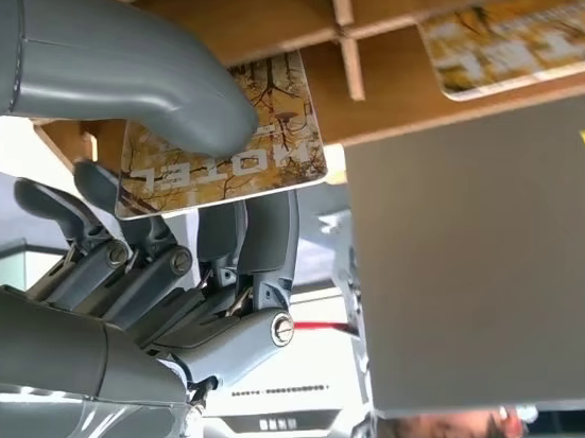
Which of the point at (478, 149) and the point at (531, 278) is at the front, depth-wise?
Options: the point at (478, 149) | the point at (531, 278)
the point at (531, 278)
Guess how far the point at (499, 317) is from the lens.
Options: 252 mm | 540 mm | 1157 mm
252 mm
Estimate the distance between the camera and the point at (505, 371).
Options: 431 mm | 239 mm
239 mm
